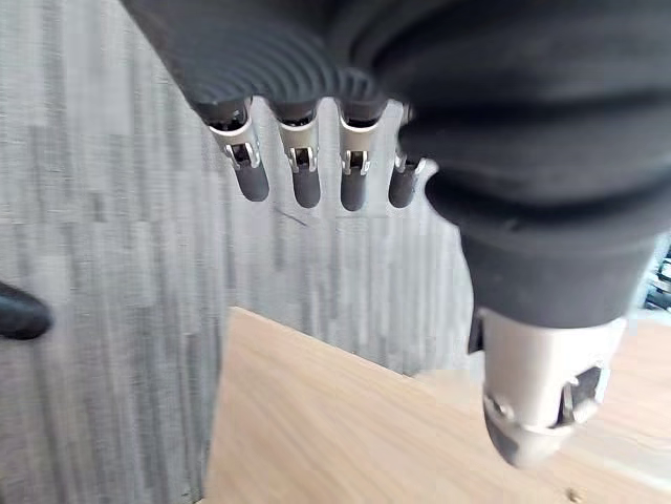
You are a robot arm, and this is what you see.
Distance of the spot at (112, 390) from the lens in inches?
21.6 in
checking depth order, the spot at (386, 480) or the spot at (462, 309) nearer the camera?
the spot at (386, 480)
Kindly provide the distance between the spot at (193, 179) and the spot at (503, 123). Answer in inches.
26.0 in
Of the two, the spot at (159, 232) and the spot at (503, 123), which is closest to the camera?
the spot at (503, 123)
